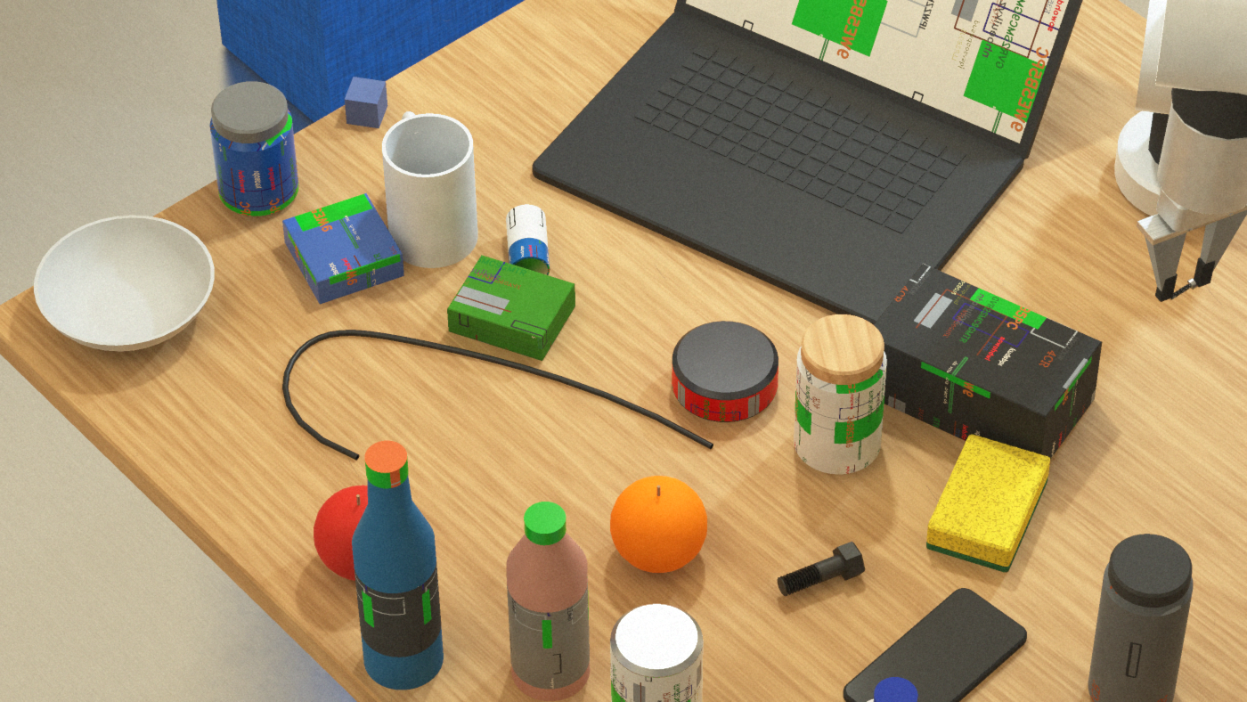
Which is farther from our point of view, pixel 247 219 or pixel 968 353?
pixel 247 219

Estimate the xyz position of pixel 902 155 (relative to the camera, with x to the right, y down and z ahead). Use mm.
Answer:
(237, -166, 3000)

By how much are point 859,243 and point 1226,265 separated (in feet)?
0.994

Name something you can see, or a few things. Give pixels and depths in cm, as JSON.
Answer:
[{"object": "can", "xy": [725, 371], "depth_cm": 280.4}, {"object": "battery", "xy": [527, 239], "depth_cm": 290.9}]

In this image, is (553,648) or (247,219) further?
(247,219)

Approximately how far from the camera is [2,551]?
366.8cm

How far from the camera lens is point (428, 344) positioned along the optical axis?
286.9 centimetres

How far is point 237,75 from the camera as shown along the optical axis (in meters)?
4.154

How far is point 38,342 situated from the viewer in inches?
113.38

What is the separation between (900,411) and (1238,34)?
2.034ft

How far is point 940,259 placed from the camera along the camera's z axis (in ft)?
9.574

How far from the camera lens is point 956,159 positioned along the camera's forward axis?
9.831ft

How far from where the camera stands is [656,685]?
8.214 feet

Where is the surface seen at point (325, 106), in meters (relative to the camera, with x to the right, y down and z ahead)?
(-0.340, -0.279, 4.048)

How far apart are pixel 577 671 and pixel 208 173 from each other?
155.6 centimetres

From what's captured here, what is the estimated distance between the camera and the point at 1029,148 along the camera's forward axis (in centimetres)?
299.7

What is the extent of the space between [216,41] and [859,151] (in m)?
1.386

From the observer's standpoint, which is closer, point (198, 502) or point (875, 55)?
point (198, 502)
